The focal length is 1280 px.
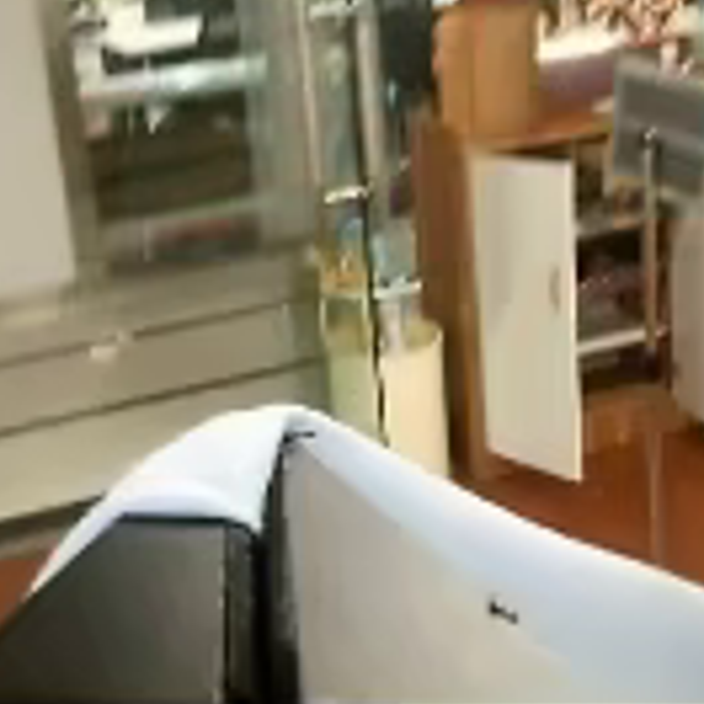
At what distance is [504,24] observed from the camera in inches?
64.41

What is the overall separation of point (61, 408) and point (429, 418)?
1.698ft

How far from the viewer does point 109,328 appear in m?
1.751

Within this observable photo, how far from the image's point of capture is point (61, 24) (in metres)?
1.603

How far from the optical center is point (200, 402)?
182.6 centimetres

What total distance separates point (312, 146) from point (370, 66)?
0.445 ft

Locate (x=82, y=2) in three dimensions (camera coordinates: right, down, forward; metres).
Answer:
(-0.342, -0.445, 1.596)

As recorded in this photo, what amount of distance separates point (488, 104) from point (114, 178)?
50.4 cm

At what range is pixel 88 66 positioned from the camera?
1.627 m

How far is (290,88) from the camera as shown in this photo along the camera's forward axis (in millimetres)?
1728

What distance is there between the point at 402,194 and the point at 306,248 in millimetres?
157

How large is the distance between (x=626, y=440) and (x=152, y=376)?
715 mm

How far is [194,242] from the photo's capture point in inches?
69.36

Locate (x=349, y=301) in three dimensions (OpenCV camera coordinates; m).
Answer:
(-0.004, -0.073, 1.845)

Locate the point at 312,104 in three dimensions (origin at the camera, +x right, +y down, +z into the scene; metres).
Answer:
(-0.054, -0.339, 1.738)

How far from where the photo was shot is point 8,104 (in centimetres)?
157.1

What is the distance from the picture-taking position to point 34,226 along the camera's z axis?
1638mm

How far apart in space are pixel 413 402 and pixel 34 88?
2.222ft
